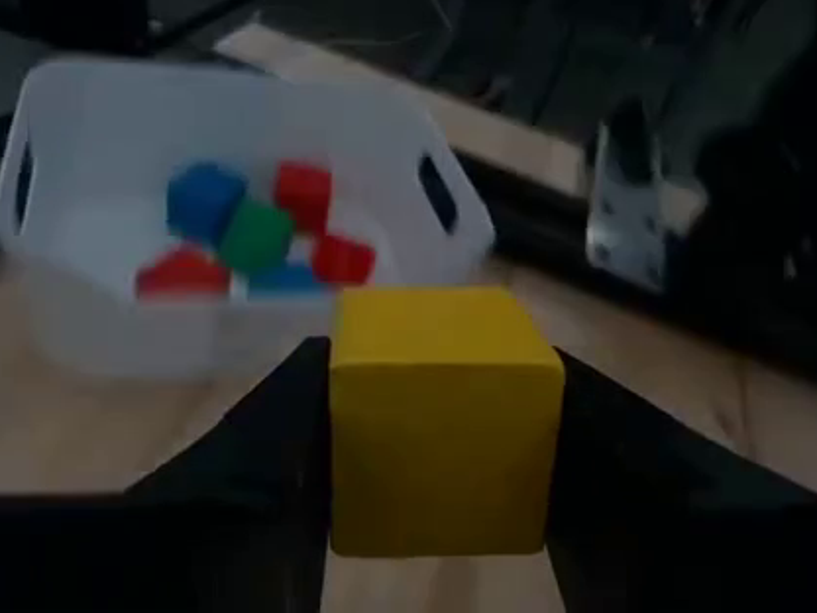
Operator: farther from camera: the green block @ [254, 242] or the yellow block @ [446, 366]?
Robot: green block
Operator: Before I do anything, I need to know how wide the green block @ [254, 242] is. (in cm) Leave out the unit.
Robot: 3.2
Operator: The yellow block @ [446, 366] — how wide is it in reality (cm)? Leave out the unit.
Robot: 2.9
